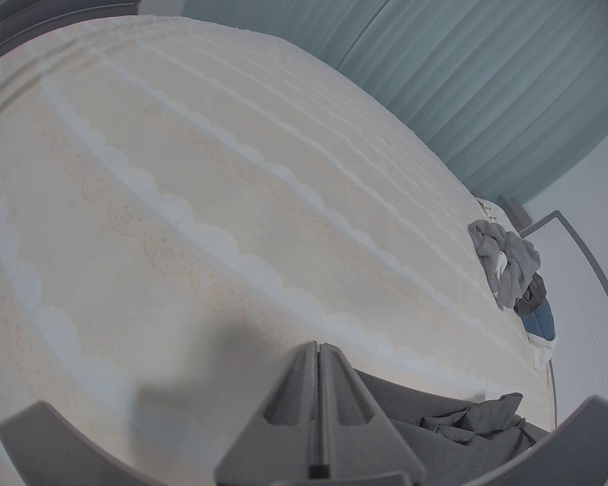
Give the depth of the surface at (445, 135) relative to the camera. Use centimeters. Round it.
105
Could you estimate how far the surface at (209, 308) is from the camera, in centimeters? Round it.
8
How far is the surface at (321, 267) located from the surface at (445, 135), in centimeters? Round it.
151
Can you tell me which is farther away, the surface at (387, 112) or the surface at (315, 189)?
surface at (387, 112)
Relative to the surface at (321, 267), how far back does the surface at (286, 81) sit, in centimeters? Round it.
17
What's the z-distance of the surface at (416, 270) from the camera, in centimeters? Round it.
17
how far the surface at (209, 308) from the surface at (286, 81)
Use centimeters. Round it.
37
